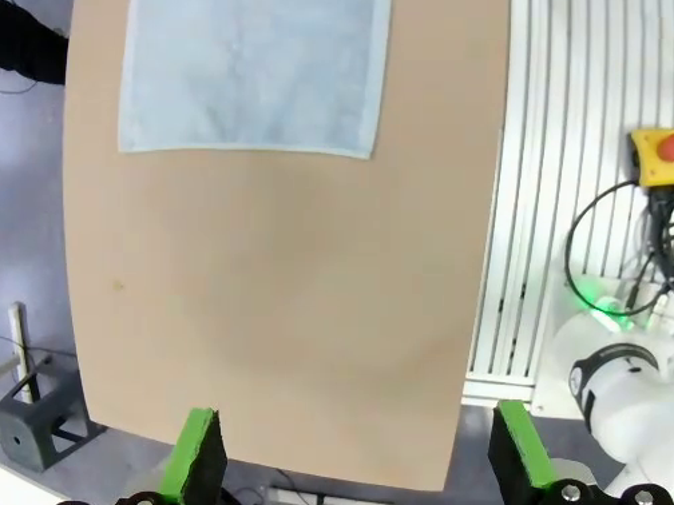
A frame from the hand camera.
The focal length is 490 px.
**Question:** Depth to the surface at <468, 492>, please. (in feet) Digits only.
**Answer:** 5.5

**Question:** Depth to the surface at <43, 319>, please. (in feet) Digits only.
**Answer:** 6.1

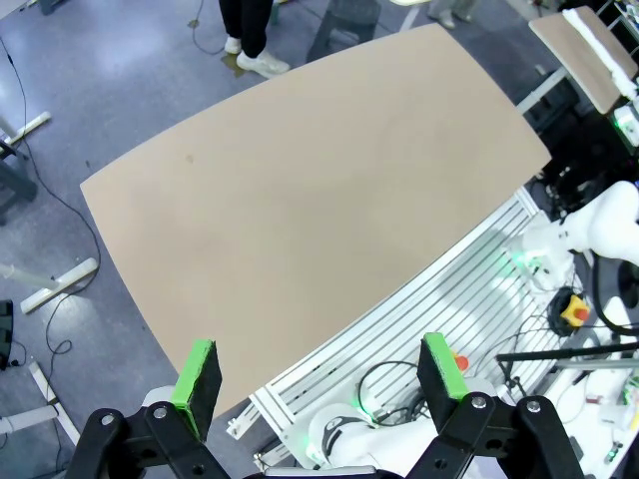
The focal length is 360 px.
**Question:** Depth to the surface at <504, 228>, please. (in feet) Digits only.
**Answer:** 3.4

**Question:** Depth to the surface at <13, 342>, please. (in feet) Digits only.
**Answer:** 4.3

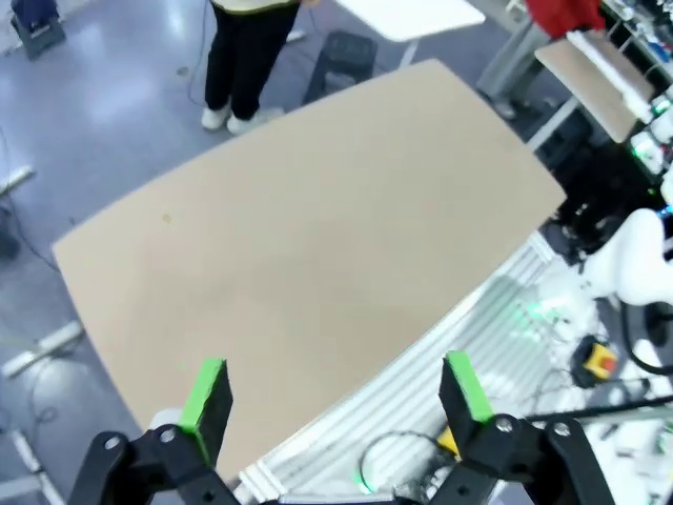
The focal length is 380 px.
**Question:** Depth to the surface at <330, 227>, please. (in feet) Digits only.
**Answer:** 2.6

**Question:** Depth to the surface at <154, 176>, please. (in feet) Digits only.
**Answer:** 5.7

